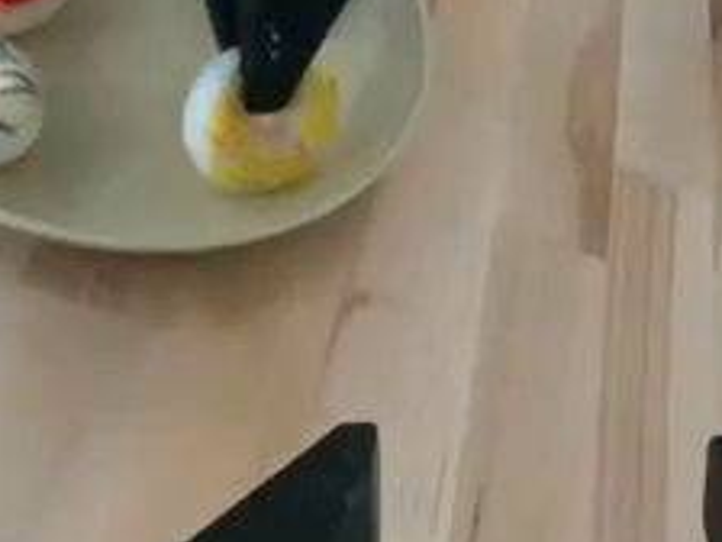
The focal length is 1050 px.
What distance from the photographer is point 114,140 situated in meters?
0.325

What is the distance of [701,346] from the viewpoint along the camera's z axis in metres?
0.363

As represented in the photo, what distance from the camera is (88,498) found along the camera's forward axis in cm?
27.1

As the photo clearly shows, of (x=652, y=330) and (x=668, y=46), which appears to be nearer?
(x=652, y=330)

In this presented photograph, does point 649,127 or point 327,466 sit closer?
point 327,466

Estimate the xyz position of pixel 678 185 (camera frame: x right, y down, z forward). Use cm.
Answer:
(12.5, -3.3, 40.2)

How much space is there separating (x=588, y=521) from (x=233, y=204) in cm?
14.5

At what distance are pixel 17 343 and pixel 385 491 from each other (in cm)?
10.7

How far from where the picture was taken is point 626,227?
38.1 centimetres

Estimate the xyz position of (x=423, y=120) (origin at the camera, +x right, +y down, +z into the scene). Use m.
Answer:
(0.023, -0.054, 0.376)

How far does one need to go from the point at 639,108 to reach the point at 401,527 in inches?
8.41

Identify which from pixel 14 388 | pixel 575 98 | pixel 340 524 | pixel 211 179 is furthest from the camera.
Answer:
pixel 575 98

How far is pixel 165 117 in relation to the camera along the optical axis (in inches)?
13.21

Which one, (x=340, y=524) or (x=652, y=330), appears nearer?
(x=340, y=524)

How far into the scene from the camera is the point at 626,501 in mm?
320

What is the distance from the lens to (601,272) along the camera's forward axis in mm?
366

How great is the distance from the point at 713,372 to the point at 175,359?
186mm

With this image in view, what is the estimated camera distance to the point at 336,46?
0.373m

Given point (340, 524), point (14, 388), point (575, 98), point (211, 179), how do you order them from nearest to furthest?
point (340, 524), point (14, 388), point (211, 179), point (575, 98)

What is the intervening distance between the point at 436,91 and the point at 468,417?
0.130 metres

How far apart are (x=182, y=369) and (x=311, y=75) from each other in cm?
9.8

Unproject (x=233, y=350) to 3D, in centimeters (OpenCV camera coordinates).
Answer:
(-3.6, 2.3, 30.5)

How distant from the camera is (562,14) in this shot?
1.423ft
